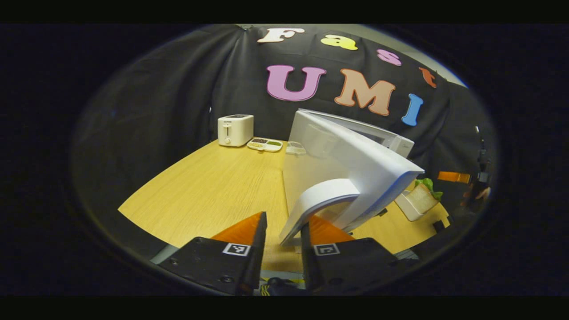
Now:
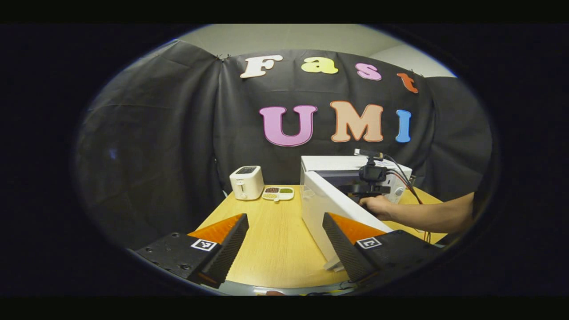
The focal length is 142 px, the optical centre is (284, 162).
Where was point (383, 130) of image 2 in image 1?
[391, 106]
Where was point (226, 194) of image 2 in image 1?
[212, 141]
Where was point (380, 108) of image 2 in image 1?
[393, 86]
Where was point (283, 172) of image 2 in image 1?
[276, 125]
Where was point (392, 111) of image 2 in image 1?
[404, 92]
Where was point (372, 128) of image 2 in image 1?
[380, 101]
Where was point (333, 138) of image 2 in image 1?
[336, 99]
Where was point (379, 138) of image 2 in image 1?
[385, 112]
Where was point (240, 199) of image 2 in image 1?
[223, 145]
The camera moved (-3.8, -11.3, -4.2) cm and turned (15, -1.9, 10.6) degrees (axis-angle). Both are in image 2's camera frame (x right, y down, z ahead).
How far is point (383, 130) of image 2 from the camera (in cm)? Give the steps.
In image 1: (391, 106)
Lens distortion: too large to triangulate
Depth by eye: about 74.2 cm
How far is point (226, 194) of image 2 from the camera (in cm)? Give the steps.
In image 1: (212, 141)
Lens distortion: too large to triangulate
Depth by eye: about 92.3 cm
